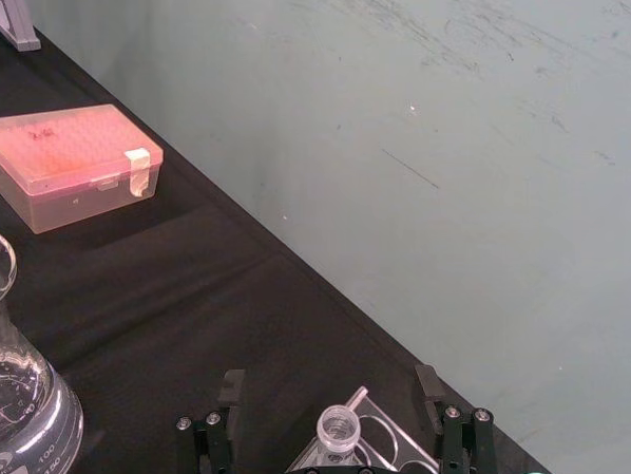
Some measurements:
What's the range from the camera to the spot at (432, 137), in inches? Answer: Maybe 26.0 in.
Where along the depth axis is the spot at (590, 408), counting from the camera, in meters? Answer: Estimated at 0.677 m.
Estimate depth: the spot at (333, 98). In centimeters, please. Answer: 73.1 cm.
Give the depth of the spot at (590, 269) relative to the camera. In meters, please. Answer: Close to 0.598 m.
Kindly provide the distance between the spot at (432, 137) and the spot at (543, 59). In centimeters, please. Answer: 18.2 cm or so.
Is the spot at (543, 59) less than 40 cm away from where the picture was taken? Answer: Nope.
